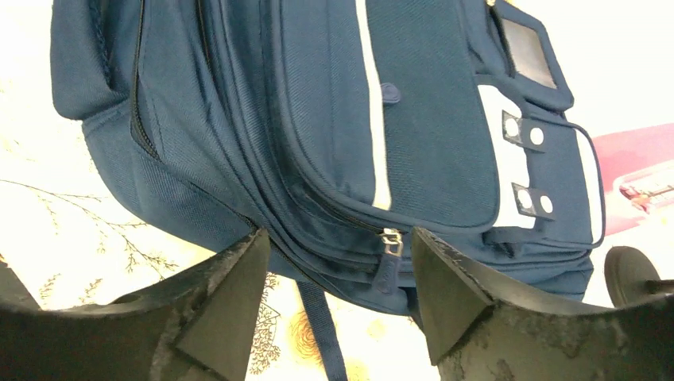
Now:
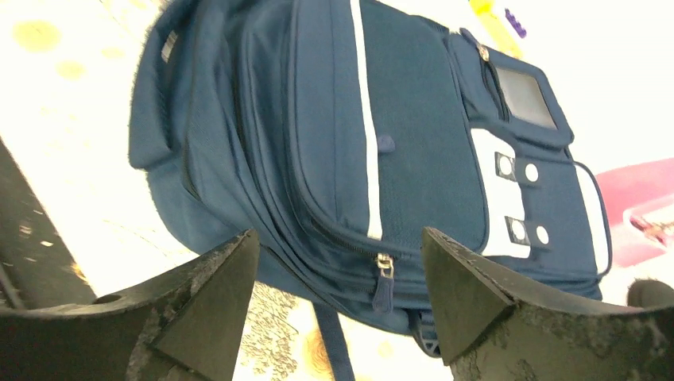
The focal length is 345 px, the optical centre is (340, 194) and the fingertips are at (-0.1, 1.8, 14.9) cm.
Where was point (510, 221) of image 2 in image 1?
[516, 188]
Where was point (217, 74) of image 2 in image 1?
out of view
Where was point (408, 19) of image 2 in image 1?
out of view
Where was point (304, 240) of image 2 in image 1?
[293, 211]
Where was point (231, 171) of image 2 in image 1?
[201, 118]
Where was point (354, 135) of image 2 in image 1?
[354, 81]
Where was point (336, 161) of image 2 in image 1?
[334, 112]
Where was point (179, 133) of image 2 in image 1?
[125, 71]
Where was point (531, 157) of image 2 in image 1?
[536, 119]
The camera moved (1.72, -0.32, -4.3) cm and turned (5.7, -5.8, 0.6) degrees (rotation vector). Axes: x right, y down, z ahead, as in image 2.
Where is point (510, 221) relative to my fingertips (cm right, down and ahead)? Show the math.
Same point in image 1: (516, 188)
Lens distortion: small
Corrected for the turn = (516, 188) rotated by (-5.7, 5.8, -0.6) degrees = (563, 221)
Disparity in x = 563 - 510 = 53 px
Pixels from centre = 563 - 340 = 223 px
Depth = (focal length * move right - pixels from centre * move ahead) / disparity = (345 * 1.72 - 223 * (-4.3)) / 53 = (593.4 - (-958.9)) / 53 = 1552.3 / 53 = 29.3 cm
Right of the camera = (x - centre x) * depth / focal length = (510 - 340) * 29.3 / 345 = 14.4 cm
Down from the camera = (y - centre y) * depth / focal length = (221 - 194) * 29.3 / 345 = 2.3 cm
From the fingertips = (right, down, depth) - fingertips = (14.4, 2.3, 29.3) - (-0.1, 1.8, 14.9) = (14.5, 0.5, 14.4) cm
Would the fingertips close on that exact spot? no
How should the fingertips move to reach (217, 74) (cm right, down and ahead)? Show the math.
Same point in image 1: out of view, so can't triangulate
Estimated depth ≈ 22.0 cm
Right of the camera = (x - centre x) * depth / focal length = (217 - 340) * 22.0 / 345 = -7.8 cm
Down from the camera = (y - centre y) * depth / focal length = (74 - 194) * 22.0 / 345 = -7.7 cm
From the fingertips = (right, down, depth) - fingertips = (-7.8, -7.7, 22.0) - (-0.1, 1.8, 14.9) = (-7.7, -9.5, 7.1) cm
Would the fingertips close on that exact spot? no
